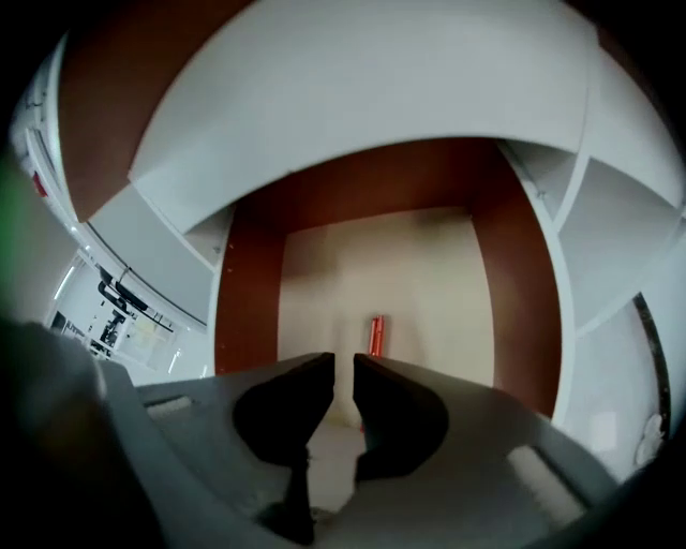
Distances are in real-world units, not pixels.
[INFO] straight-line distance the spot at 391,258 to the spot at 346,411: 20 centimeters
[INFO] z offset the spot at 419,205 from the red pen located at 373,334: 3 centimeters
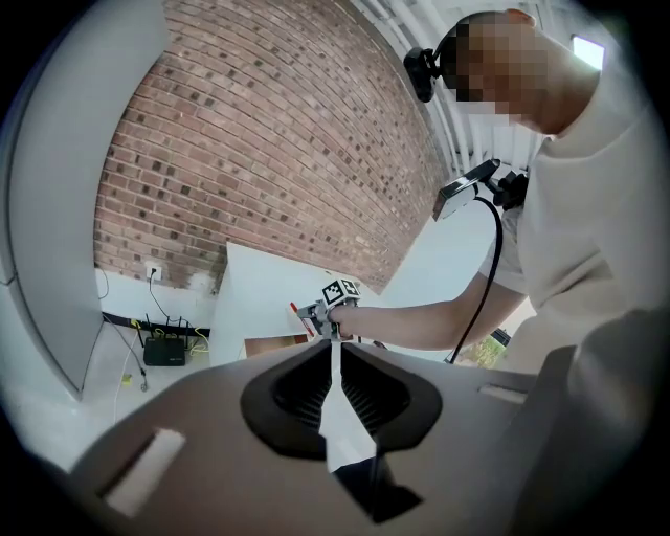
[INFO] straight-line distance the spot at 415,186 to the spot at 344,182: 93 centimeters
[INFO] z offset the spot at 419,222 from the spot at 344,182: 84 centimeters
